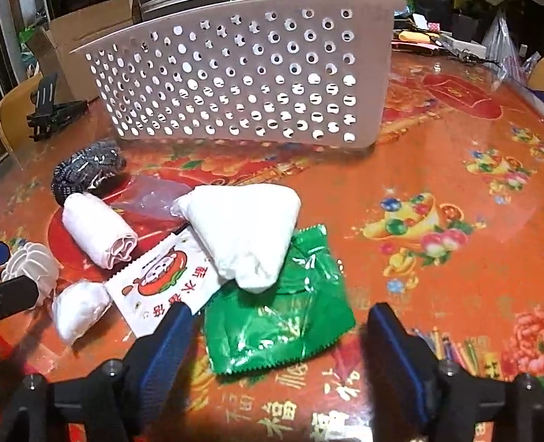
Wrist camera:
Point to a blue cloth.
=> This photo doesn't show any blue cloth.
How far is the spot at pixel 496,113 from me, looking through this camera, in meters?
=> 0.276 meters
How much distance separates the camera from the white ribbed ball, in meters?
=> 0.136 meters
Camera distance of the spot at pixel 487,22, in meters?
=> 0.569 meters
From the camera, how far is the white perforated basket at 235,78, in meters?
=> 0.196 meters
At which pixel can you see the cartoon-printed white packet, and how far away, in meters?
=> 167,282, 0.142 meters
